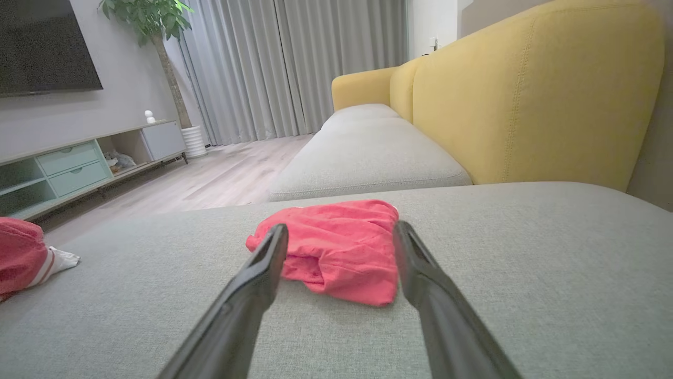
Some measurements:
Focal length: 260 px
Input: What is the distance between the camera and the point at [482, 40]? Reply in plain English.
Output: Around 64 centimetres.
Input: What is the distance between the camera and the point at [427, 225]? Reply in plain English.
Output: Around 34 centimetres.
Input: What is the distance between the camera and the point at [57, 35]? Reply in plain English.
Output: Around 187 centimetres.
